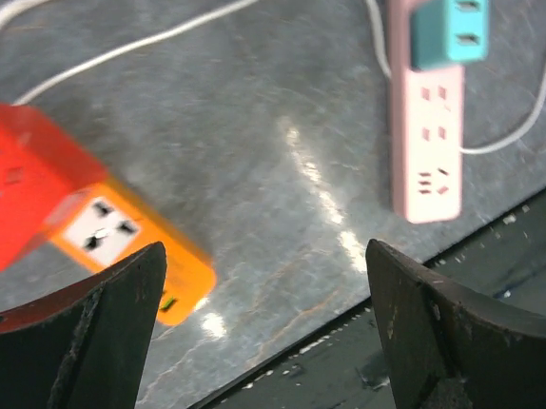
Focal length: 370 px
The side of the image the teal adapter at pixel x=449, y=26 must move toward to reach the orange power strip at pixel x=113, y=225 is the left.
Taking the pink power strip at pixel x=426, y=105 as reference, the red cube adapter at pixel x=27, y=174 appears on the left side in the photo.
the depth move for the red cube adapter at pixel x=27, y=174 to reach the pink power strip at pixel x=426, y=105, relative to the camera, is farther
